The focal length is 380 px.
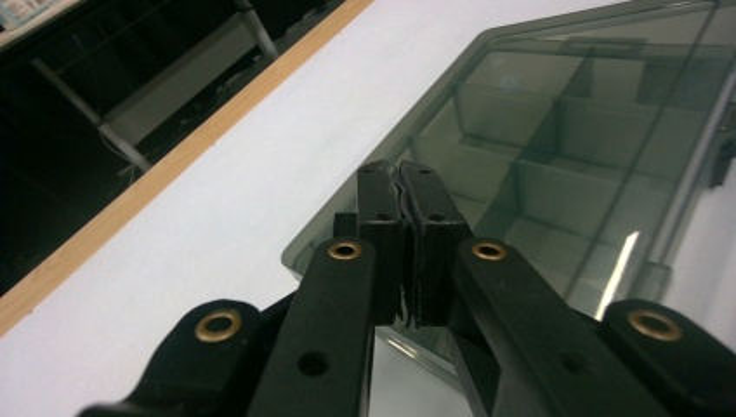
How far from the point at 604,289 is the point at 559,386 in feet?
0.46

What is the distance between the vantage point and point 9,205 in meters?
1.28

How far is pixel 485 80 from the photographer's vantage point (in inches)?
9.35

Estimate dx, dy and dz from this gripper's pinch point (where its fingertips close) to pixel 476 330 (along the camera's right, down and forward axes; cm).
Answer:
(1.2, 2.3, -3.6)

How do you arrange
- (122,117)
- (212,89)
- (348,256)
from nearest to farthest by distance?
(348,256)
(122,117)
(212,89)

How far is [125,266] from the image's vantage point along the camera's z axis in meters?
0.29

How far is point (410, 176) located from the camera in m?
0.11

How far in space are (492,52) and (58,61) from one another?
1.65m

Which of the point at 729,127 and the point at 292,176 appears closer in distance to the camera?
the point at 729,127

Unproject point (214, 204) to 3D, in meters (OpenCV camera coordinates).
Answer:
(-0.125, -0.004, 0.307)

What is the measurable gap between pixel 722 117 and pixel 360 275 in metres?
0.17

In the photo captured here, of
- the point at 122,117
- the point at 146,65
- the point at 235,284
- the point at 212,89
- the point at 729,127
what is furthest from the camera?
the point at 212,89

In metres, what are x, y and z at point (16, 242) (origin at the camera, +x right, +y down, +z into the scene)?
(-1.349, 0.128, 1.436)

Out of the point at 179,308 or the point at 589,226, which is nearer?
the point at 589,226

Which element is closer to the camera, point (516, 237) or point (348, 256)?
point (348, 256)

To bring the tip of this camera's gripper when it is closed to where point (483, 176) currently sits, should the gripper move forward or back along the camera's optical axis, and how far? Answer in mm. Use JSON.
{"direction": "forward", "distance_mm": 81}

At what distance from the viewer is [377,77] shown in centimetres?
34.9

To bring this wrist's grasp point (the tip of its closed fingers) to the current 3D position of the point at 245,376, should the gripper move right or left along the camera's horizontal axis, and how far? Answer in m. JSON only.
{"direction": "left", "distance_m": 0.028}

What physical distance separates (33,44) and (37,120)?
0.74m

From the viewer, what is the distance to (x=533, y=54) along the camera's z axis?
23.1cm

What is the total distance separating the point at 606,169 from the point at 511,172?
0.07m

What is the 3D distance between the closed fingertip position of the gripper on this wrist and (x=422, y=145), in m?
0.11

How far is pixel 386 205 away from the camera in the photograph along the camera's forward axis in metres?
0.09

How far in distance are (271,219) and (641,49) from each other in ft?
0.80

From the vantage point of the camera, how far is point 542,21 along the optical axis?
31.6 cm

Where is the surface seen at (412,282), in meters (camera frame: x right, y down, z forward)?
(0.011, 0.018, 0.091)

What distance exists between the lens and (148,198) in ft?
1.26
